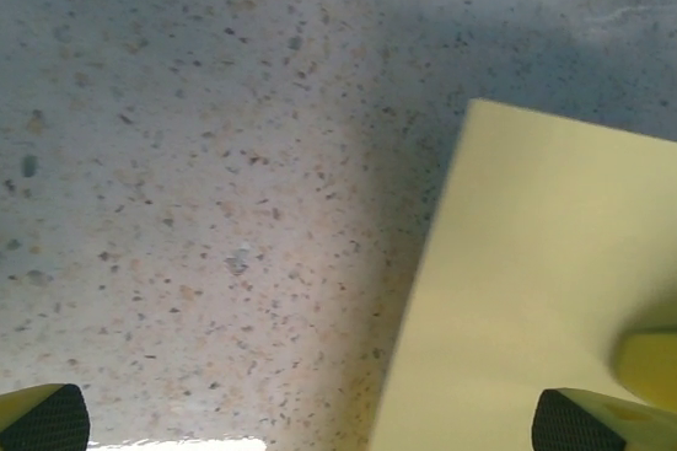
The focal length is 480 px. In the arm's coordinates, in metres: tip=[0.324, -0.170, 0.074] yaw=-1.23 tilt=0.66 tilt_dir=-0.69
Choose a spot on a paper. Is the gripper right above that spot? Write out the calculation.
Paper: at (537, 296)
Spot straight below the gripper: (193, 318)
Error right in the image ≈ 0.083 m
Error up in the image ≈ 0.009 m
Image right, in the arm's axes = (cos(yaw), sin(yaw)) = (cos(-1.23), sin(-1.23)) = (0.334, -0.942)
Image up, in the arm's axes = (-sin(yaw), cos(yaw)) = (0.942, 0.334)
Move = error right × image right + error up × image up = 0.083 × (0.334, -0.942) + 0.009 × (0.942, 0.334) = (0.036, -0.075) m
New position = tip + move = (0.324, -0.170) + (0.036, -0.075) = (0.360, -0.245) m
Distance to move = √(0.036² + (-0.075)²) = 0.083 m
Lined up (within 0.02 m)? 0.083 ≥ 0.02, so no
